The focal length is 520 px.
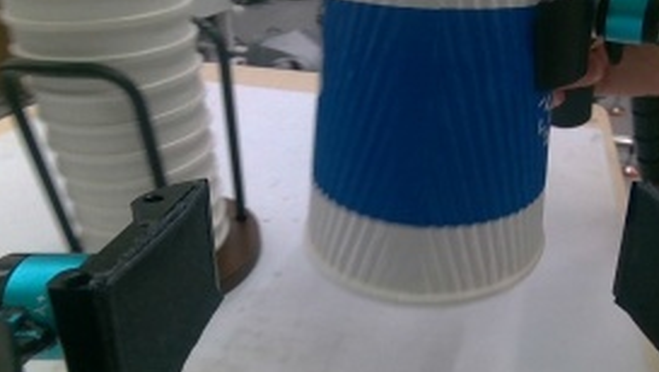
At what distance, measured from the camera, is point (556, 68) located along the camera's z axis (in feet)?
0.40

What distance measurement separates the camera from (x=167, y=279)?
0.268 feet

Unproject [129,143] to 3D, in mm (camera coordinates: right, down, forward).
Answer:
(-89, -19, 241)

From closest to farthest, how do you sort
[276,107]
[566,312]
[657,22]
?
[657,22]
[566,312]
[276,107]

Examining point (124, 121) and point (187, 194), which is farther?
point (124, 121)

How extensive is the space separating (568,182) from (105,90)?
0.32 meters

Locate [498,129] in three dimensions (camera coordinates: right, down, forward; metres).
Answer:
(0.040, -0.014, 0.123)

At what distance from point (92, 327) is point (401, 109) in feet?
0.26

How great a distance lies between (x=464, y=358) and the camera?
240 millimetres

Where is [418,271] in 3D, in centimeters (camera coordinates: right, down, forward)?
(2.3, 2.2, 13.4)

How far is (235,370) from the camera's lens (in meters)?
0.24

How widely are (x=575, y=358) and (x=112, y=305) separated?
0.762ft

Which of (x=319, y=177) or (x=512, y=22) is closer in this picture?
(x=512, y=22)

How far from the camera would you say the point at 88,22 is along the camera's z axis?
0.708ft

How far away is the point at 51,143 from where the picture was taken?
252 mm

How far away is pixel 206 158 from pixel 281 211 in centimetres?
9.5

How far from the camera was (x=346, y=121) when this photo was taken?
0.13 meters

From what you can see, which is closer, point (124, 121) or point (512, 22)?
point (512, 22)

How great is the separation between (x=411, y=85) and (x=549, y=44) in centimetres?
3.4

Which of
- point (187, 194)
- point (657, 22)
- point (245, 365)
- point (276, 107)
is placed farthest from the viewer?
point (276, 107)

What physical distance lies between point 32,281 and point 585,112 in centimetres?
22.8

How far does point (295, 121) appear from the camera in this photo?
491mm

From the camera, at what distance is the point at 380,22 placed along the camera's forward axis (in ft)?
0.38
